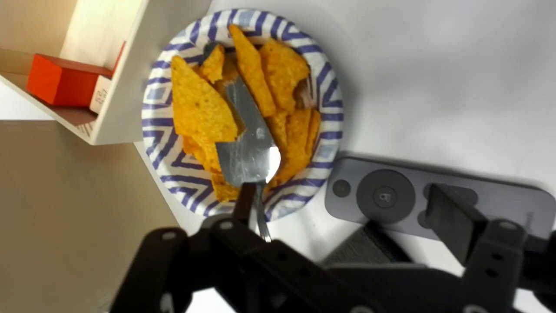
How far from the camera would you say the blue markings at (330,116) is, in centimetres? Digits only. 20.1
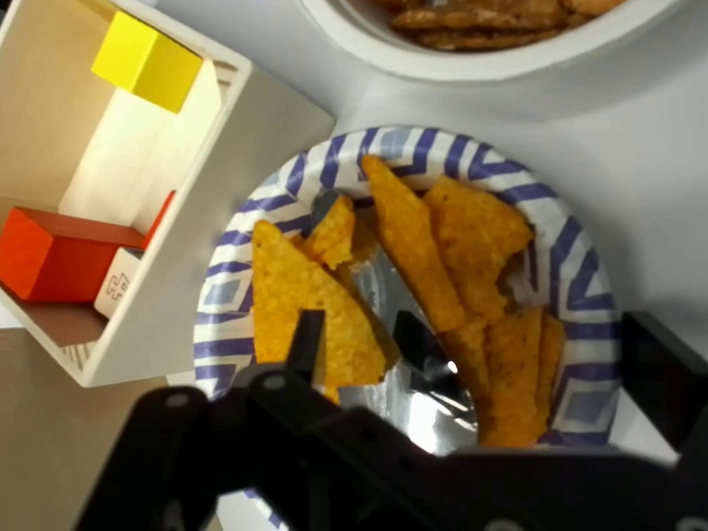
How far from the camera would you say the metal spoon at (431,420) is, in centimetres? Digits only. 17.9
